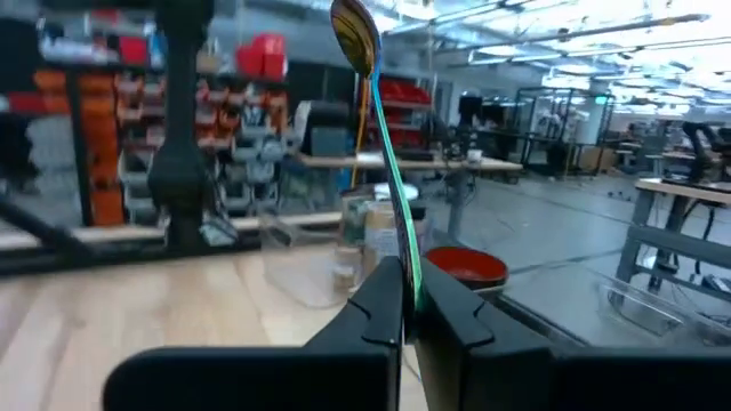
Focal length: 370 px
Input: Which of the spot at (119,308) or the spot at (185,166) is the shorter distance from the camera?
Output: the spot at (119,308)
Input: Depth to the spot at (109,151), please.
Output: 2168 millimetres
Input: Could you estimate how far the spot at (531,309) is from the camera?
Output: 482 millimetres
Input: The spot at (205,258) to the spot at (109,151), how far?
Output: 2067 millimetres
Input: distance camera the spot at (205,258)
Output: 594 millimetres
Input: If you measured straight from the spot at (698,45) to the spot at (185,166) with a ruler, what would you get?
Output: 6141 millimetres
